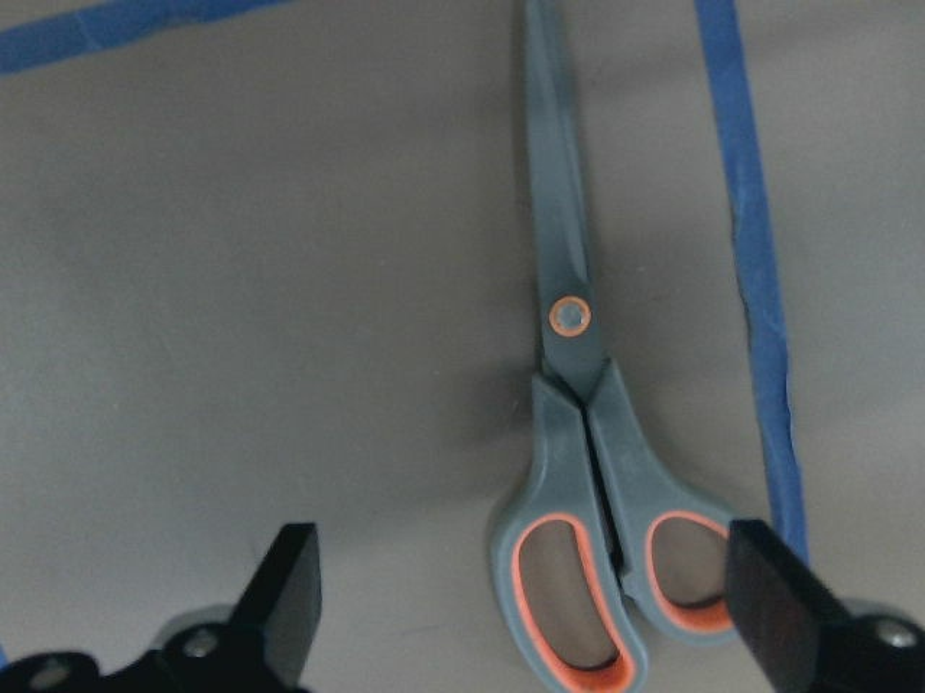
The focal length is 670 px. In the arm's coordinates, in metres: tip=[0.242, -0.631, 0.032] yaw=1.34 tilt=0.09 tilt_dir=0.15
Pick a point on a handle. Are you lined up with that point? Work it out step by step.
Handle: pixel (557, 494)
Going straight down, the gripper lands at: (506, 532)
Gap right in the picture ≈ 0.015 m
Gap up in the picture ≈ 0.012 m
Picture right, in the arm's axes = (cos(yaw), sin(yaw)) = (cos(1.34), sin(1.34)) = (0.229, 0.973)
Picture up, in the arm's axes = (-sin(yaw), cos(yaw)) = (-0.973, 0.229)
Move = gap right × picture right + gap up × picture up = 0.015 × (0.229, 0.973) + 0.012 × (-0.973, 0.229) = (-0.008, 0.017) m
Target = tip + move = (0.242, -0.631) + (-0.008, 0.017) = (0.234, -0.614) m
Distance to move = √((-0.008)² + 0.017²) = 0.019 m
Lined up (within 0.02 m)? 0.019 < 0.02, so yes
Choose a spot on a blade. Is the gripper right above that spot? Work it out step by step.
Blade: pixel (575, 357)
Going straight down, the gripper lands at: (506, 532)
Gap right in the picture ≈ 0.019 m
Gap up in the picture ≈ 0.051 m
Picture right, in the arm's axes = (cos(yaw), sin(yaw)) = (cos(1.34), sin(1.34)) = (0.229, 0.973)
Picture up, in the arm's axes = (-sin(yaw), cos(yaw)) = (-0.973, 0.229)
Move = gap right × picture right + gap up × picture up = 0.019 × (0.229, 0.973) + 0.051 × (-0.973, 0.229) = (-0.045, 0.030) m
Target = tip + move = (0.242, -0.631) + (-0.045, 0.030) = (0.197, -0.601) m
Distance to move = √((-0.045)² + 0.030²) = 0.054 m
Lined up (within 0.02 m)? 0.054 ≥ 0.02, so no
